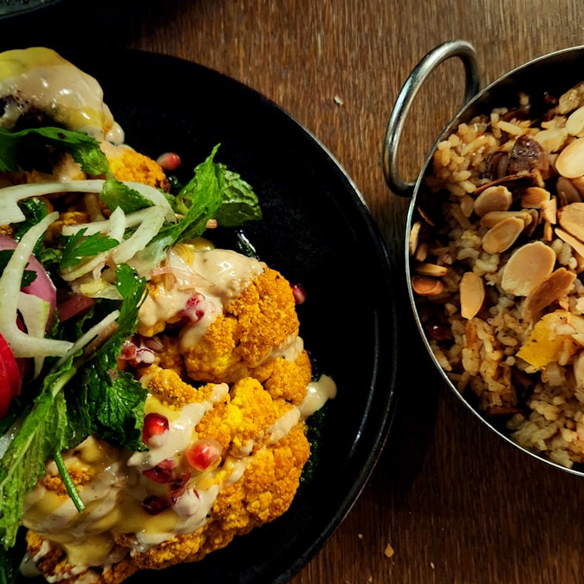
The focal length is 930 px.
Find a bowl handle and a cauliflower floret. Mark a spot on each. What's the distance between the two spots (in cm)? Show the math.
Bowl handle: pixel (409, 97), depth: about 31.5 cm
Cauliflower floret: pixel (235, 476), depth: about 32.5 cm
Offset across the image: about 14.3 cm
Depth offset = 32.5 - 31.5 = 1.0 cm
Distance = sqrt(offset across the image^2 + depth offset^2) = sqrt(14.3^2 + 1.0^2) = 14.3 cm
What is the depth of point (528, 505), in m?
0.38
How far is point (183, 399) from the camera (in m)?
0.31
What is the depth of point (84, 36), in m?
0.38
